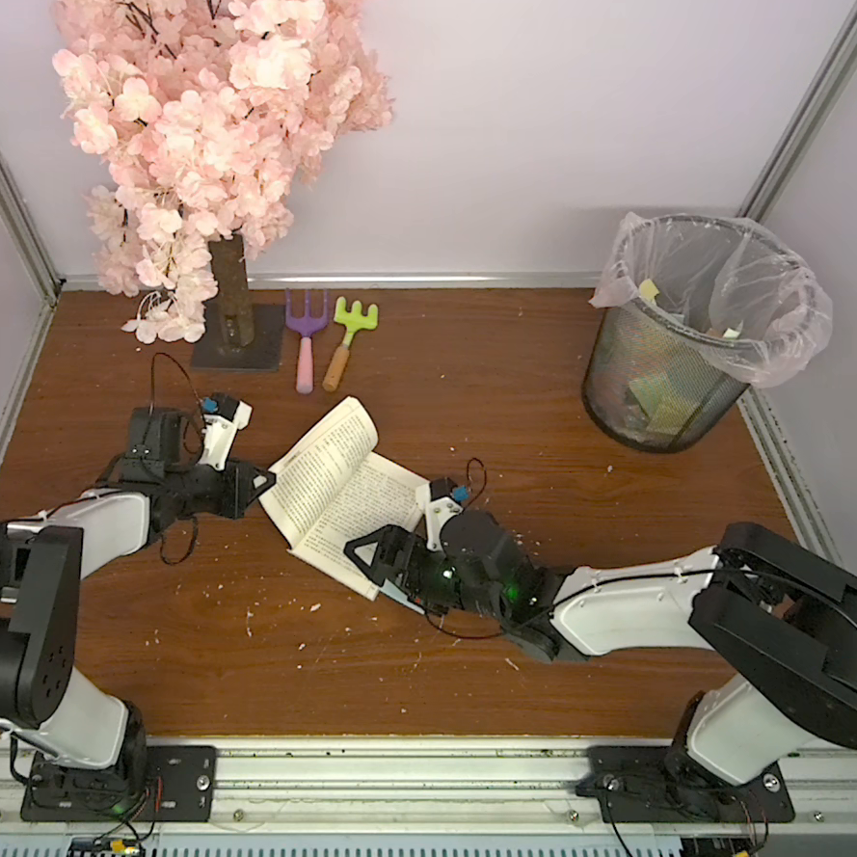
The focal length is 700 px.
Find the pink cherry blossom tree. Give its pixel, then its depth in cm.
(200, 86), 68.8 cm
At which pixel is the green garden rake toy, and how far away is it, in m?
(352, 319), 1.184 m
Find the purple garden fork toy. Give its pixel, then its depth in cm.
(306, 326), 116.9 cm
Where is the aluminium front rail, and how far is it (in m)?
(366, 787), 0.763 m
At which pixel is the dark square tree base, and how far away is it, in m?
(263, 351), 1.146 m
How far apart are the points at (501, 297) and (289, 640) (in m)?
0.654
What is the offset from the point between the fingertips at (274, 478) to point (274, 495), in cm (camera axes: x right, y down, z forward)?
0.1, 2.0, -0.9
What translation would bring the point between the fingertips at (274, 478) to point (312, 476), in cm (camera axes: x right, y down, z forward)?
5.2, -0.4, -0.8
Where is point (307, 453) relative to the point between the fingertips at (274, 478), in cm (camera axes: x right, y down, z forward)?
4.5, -3.2, 0.6
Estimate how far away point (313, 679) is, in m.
0.825
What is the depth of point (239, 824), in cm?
73.1
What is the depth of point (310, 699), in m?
0.811
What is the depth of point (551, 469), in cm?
100.0
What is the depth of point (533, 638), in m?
0.662
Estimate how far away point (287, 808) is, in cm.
74.0
